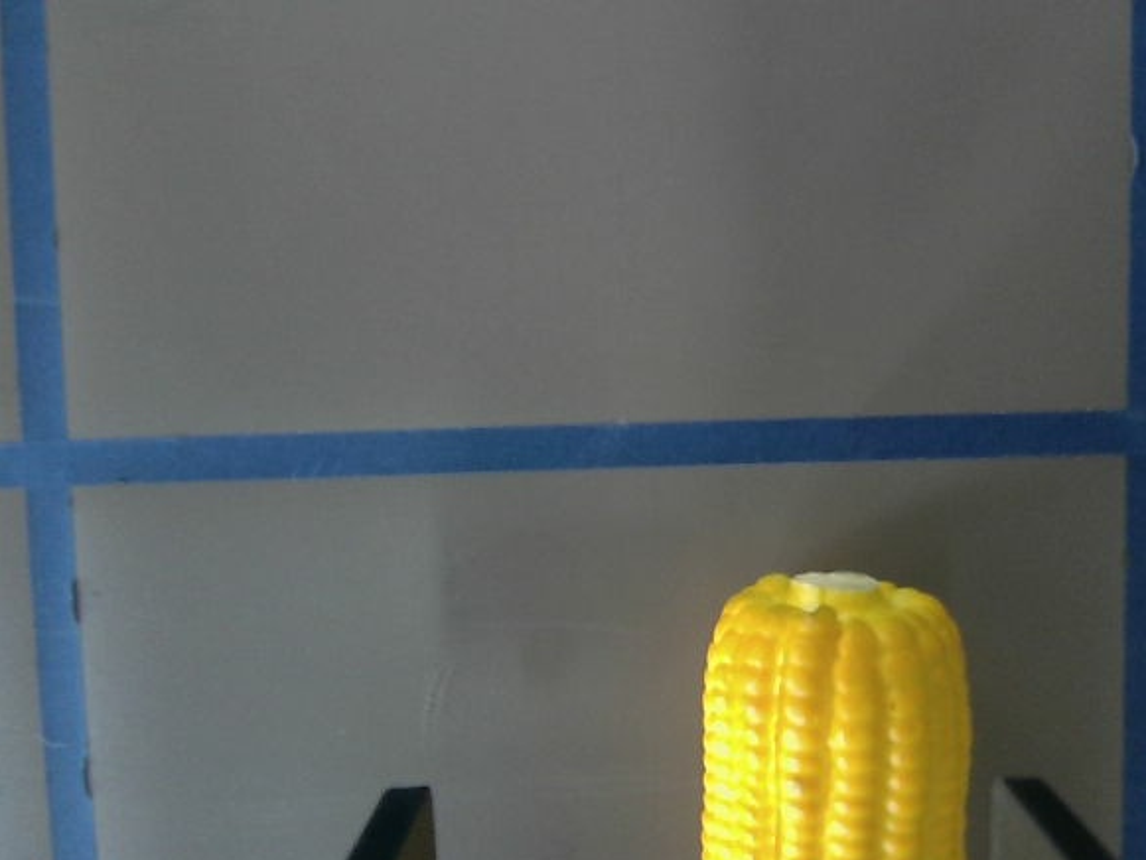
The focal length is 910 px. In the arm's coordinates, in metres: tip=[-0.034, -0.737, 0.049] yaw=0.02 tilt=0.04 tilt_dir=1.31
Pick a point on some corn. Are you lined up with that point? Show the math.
Corn: at (837, 715)
Going straight down, the gripper lands at: (698, 770)
Error right in the picture: about 0.024 m
Error up in the picture: about 0.015 m
Picture right, in the arm's axes = (cos(yaw), sin(yaw)) = (cos(0.02), sin(0.02)) = (1.000, 0.020)
Picture up, in the arm's axes = (-sin(yaw), cos(yaw)) = (-0.020, 1.000)
Move = error right * picture right + error up * picture up = 0.024 * (1.000, 0.020) + 0.015 * (-0.020, 1.000) = (0.024, 0.015) m
New position = tip + move = (-0.034, -0.737) + (0.024, 0.015) = (-0.010, -0.722) m
Length of the move = sqrt(0.024^2 + 0.015^2) = 0.028 m
Lined up (within 0.02 m)? 0.028 >= 0.02, so no
